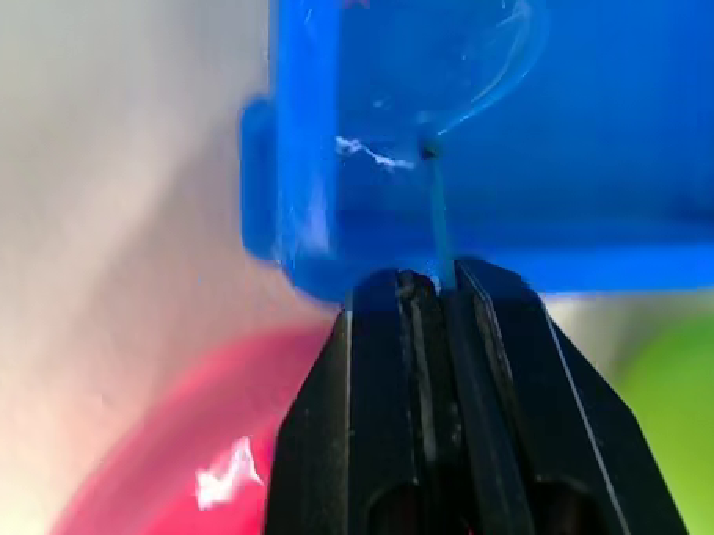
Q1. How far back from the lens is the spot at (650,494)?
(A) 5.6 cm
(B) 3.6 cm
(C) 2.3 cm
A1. (A) 5.6 cm

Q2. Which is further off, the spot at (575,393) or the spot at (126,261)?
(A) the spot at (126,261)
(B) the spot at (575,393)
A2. (A) the spot at (126,261)

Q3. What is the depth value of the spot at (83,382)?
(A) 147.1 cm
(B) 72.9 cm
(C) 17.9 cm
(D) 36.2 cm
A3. (C) 17.9 cm

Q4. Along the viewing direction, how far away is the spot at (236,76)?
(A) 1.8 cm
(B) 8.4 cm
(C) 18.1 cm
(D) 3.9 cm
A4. (C) 18.1 cm

